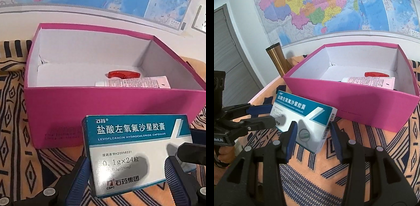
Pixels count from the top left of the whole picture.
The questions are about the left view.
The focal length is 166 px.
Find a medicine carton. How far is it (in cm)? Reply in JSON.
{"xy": [137, 151], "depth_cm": 13.6}
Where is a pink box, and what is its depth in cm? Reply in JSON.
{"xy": [116, 103], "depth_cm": 19.5}
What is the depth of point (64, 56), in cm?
35.4
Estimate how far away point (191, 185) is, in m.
0.081
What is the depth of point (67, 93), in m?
0.159
